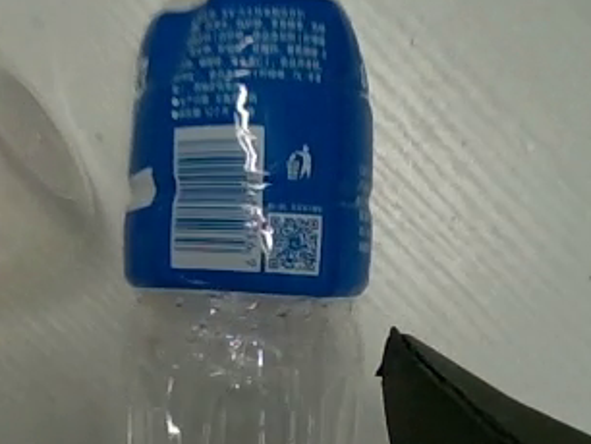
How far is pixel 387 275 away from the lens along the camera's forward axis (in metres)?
0.234

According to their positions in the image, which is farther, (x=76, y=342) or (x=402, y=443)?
(x=76, y=342)

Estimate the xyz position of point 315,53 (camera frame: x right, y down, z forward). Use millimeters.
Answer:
(4, -39, 180)

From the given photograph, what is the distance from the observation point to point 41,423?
0.755 feet

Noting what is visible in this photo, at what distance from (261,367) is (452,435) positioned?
13.1cm

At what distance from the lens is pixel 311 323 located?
233 millimetres

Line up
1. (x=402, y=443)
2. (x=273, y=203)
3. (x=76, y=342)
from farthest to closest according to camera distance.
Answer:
(x=76, y=342)
(x=273, y=203)
(x=402, y=443)

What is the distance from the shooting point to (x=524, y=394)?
0.236 metres

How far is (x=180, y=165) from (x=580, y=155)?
12.7cm

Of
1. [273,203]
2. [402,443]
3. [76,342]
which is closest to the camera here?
[402,443]

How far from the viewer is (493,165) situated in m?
0.236

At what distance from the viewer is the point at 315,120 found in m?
0.179

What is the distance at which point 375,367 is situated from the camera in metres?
0.234

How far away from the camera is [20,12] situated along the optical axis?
232 millimetres

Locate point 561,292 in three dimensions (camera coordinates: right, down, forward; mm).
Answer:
(79, 22, 236)

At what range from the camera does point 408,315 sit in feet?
0.769

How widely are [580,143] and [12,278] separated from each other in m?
0.178

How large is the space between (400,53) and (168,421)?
13.3cm

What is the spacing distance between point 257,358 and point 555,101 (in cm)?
11.8

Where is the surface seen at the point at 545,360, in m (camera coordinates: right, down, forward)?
(0.075, 0.042, 0.236)

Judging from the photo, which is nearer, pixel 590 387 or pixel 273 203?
pixel 273 203

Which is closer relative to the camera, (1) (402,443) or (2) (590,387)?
(1) (402,443)

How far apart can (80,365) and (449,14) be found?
156 millimetres
